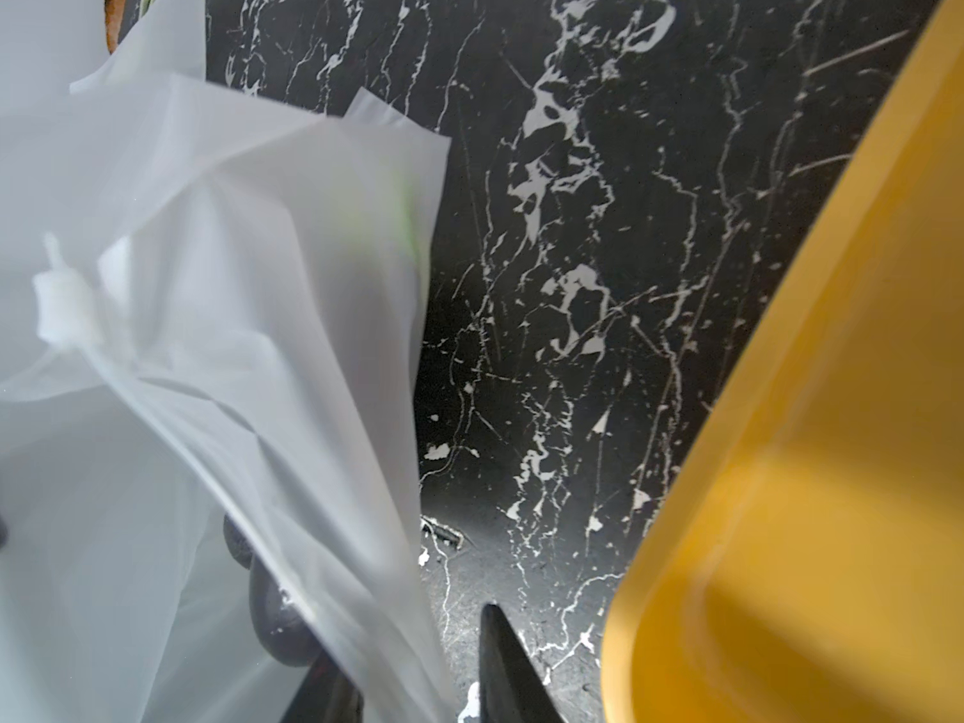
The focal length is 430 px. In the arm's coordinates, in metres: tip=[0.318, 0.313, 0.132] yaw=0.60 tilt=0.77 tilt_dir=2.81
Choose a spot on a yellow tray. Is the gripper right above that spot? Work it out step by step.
Yellow tray: pixel (830, 617)
Spot straight below the gripper: (425, 626)
Error right in the picture ≈ 0.093 m
Error up in the picture ≈ -0.015 m (measured parallel to the ground, though from here the point appears above the landing spot)
Picture right, in the arm's axes = (cos(yaw), sin(yaw)) = (cos(0.60), sin(0.60)) = (0.825, 0.565)
Picture up, in the arm's axes = (-sin(yaw), cos(yaw)) = (-0.565, 0.825)
Move = error right × picture right + error up × picture up = 0.093 × (0.825, 0.565) + (-0.015) × (-0.565, 0.825) = (0.085, 0.040) m
New position = tip + move = (0.318, 0.313) + (0.085, 0.040) = (0.403, 0.353) m
Distance to move = √(0.085² + 0.040²) = 0.094 m
Lined up (within 0.02 m)? 0.094 ≥ 0.02, so no
